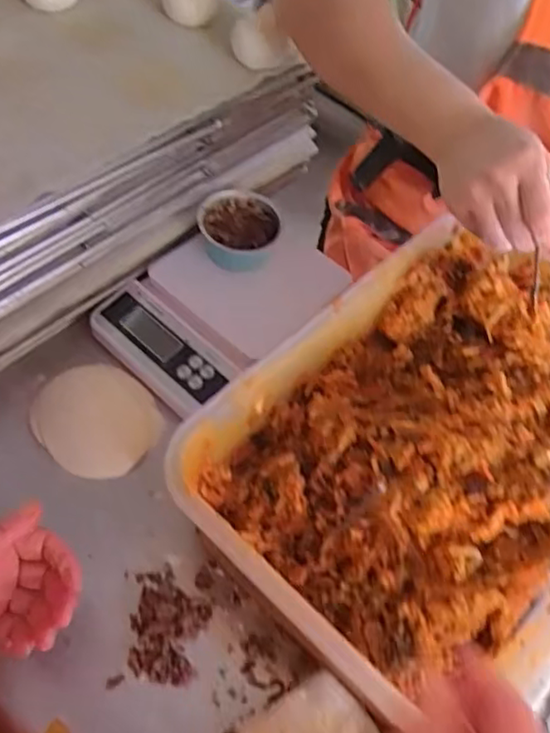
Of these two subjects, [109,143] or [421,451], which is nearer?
[421,451]

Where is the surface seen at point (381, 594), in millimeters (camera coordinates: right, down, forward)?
(71, 152, 430)

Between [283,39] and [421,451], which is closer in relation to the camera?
[421,451]

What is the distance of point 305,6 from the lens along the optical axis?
573 mm

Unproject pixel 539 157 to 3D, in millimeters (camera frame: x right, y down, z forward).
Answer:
(188, -148, 470)

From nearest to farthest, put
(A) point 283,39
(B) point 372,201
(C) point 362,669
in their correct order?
1. (C) point 362,669
2. (A) point 283,39
3. (B) point 372,201

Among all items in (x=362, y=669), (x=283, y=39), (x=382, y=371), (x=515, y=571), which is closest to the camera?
(x=362, y=669)

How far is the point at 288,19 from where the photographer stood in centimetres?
60.6

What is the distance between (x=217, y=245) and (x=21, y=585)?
1.106 ft

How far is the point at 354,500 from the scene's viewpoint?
0.460m

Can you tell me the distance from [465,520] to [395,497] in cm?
4.8

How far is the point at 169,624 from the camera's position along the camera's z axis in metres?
0.476

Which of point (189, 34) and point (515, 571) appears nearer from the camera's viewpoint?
point (515, 571)

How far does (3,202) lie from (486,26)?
76.6 cm

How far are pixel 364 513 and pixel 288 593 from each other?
9.3cm

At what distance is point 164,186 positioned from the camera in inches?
23.96

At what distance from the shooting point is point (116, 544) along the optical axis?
513mm

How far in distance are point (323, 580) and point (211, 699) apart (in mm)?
121

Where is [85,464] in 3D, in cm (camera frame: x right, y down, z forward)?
(-16.0, 8.3, 54.8)

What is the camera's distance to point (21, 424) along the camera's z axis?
566 mm

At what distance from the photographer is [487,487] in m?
0.428

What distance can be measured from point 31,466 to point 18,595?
15.4 cm

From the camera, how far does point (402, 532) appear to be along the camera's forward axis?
0.442m
